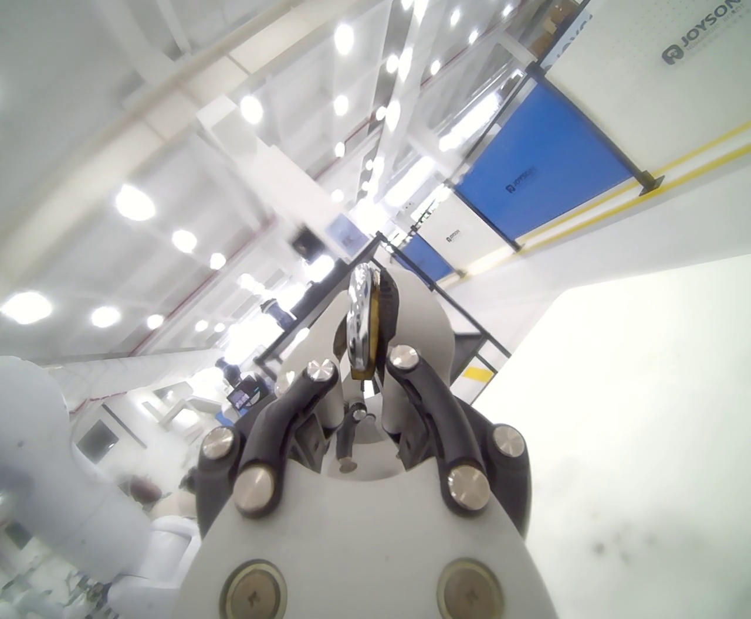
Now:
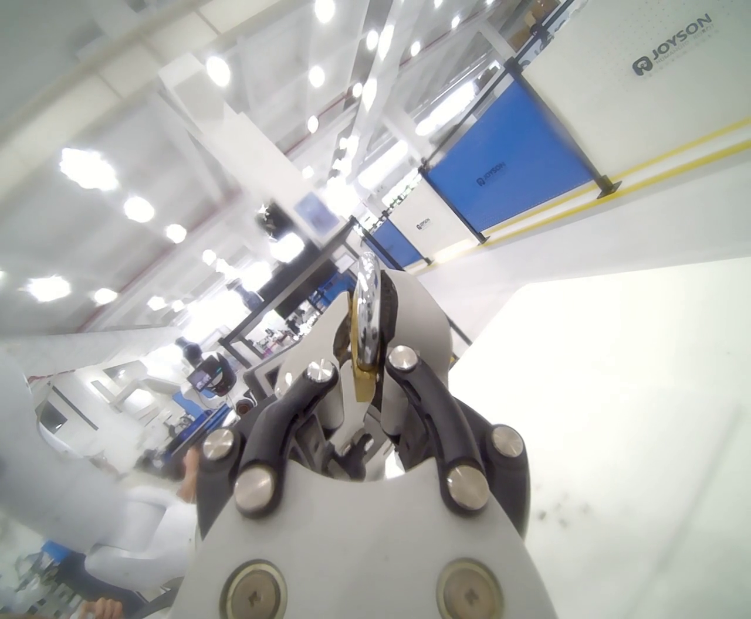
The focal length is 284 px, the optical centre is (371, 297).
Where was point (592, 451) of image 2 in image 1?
[656, 473]
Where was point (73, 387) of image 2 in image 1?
[124, 408]
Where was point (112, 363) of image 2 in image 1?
[161, 385]
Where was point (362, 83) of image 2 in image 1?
[385, 106]
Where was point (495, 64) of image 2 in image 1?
[517, 73]
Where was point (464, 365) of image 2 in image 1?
[502, 379]
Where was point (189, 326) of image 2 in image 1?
[229, 347]
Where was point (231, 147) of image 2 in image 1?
[264, 177]
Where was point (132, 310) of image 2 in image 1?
[179, 334]
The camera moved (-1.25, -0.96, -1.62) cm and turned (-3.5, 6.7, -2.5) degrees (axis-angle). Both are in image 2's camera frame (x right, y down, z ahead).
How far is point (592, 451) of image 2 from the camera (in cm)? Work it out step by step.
Match in image 1: (656, 473)
Lens distortion: too large to triangulate
Depth by eye ~ 30.1 cm
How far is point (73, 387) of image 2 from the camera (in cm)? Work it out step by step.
Match in image 1: (124, 408)
Lens distortion: too large to triangulate
Depth by eye ~ 401.5 cm
